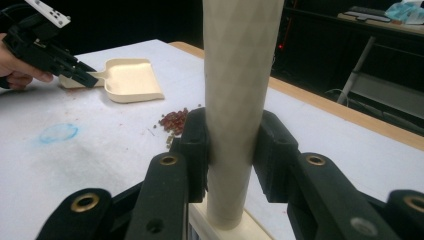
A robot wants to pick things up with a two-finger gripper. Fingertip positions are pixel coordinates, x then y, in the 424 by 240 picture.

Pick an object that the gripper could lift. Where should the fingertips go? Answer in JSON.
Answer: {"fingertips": [[101, 104], [117, 90]]}

